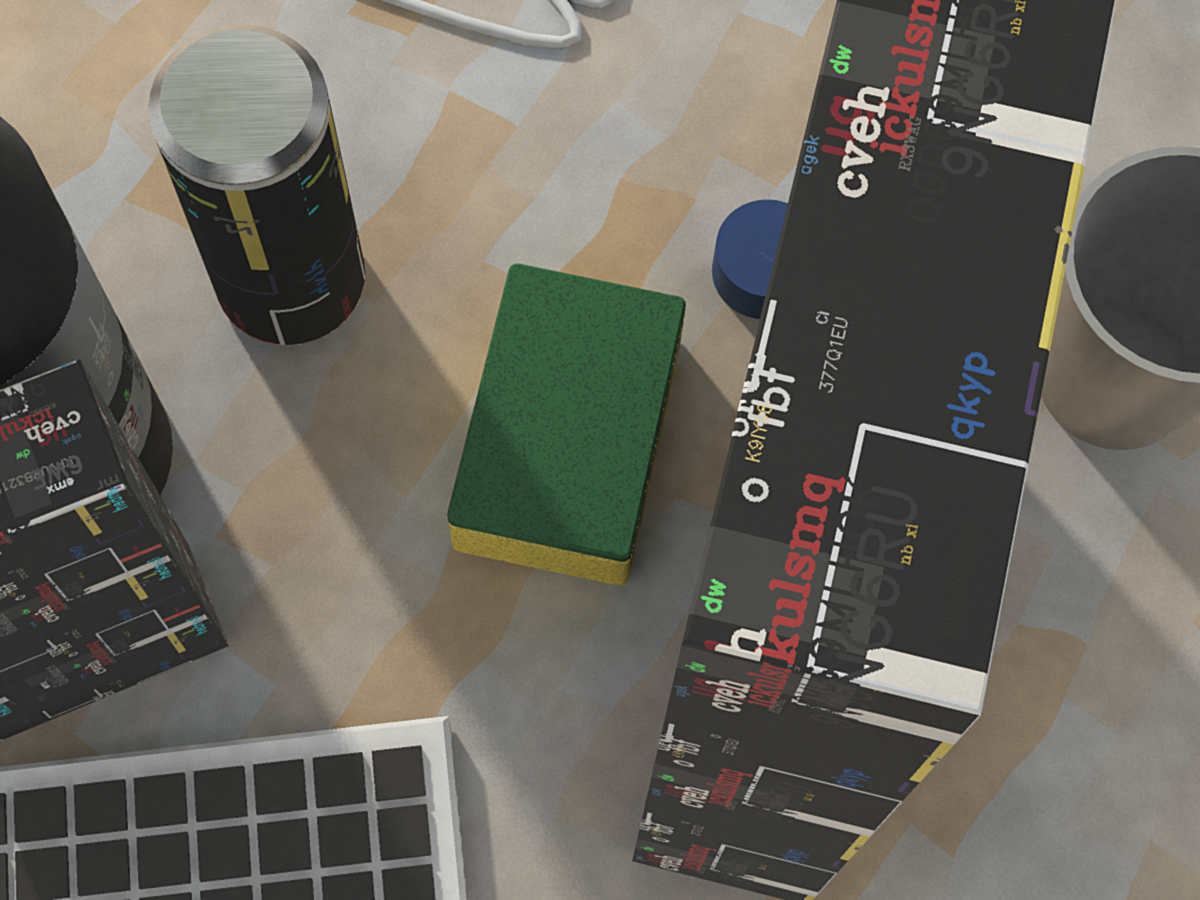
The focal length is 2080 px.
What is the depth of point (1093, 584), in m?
0.708
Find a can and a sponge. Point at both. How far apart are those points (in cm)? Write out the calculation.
Can: pixel (261, 181), depth: about 61.0 cm
Sponge: pixel (566, 424), depth: about 68.5 cm
Offset in the image plane: about 11.3 cm
Depth offset = 68.5 - 61.0 = 7.5 cm
Distance = sqrt(offset in the image plane^2 + depth offset^2) = sqrt(11.3^2 + 7.5^2) = 13.6 cm
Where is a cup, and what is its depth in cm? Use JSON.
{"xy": [1133, 302], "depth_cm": 73.4}
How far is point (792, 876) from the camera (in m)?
0.623
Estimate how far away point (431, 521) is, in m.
0.711
